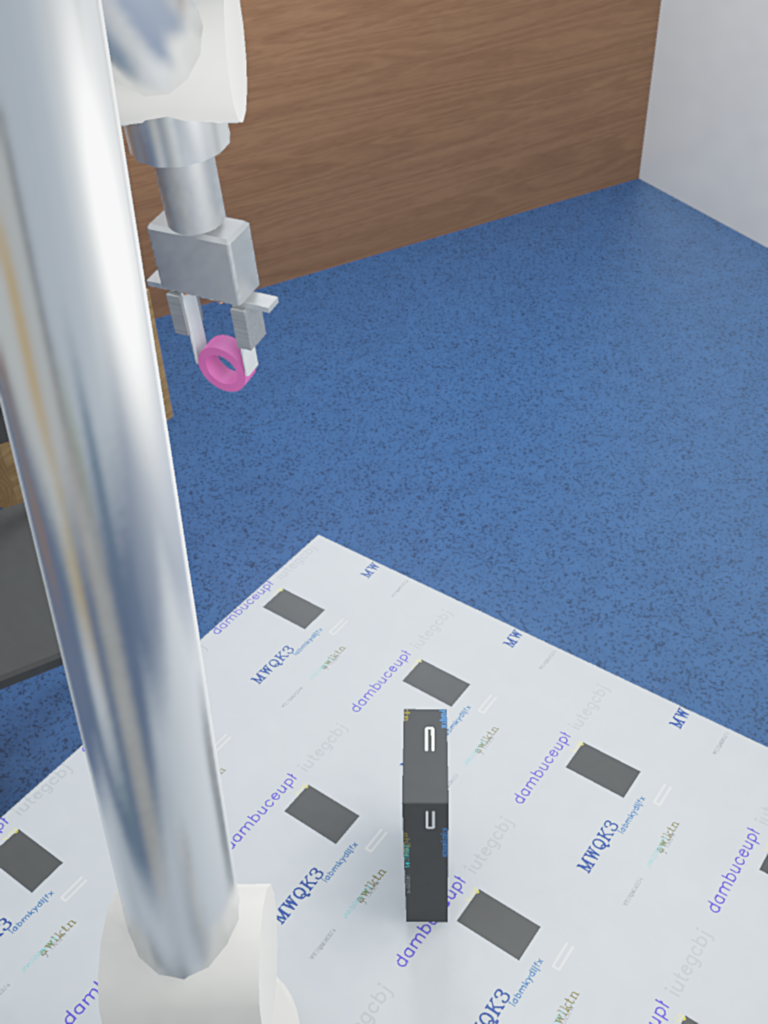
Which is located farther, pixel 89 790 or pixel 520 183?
pixel 520 183

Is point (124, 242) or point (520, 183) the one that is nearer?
point (124, 242)

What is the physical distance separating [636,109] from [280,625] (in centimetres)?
328.8

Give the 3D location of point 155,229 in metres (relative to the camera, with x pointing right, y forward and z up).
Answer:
(-0.185, 0.877, 0.229)

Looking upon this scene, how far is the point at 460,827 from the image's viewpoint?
1025 millimetres

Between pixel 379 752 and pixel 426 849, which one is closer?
pixel 426 849

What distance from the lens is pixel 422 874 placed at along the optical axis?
2.961ft

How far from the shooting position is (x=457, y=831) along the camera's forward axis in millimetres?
1022

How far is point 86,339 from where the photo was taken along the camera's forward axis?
1.598 ft

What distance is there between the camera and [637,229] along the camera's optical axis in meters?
3.795

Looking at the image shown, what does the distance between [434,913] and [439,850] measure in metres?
0.099

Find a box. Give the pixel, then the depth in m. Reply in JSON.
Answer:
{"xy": [425, 814], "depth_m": 0.846}

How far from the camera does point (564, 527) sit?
8.583 feet

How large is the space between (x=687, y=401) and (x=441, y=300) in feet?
2.909

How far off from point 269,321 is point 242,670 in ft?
7.729

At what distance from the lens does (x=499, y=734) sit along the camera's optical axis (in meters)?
1.106

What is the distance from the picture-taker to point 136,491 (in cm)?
53.6

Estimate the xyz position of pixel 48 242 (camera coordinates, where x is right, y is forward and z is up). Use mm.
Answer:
(-143, 461, 115)
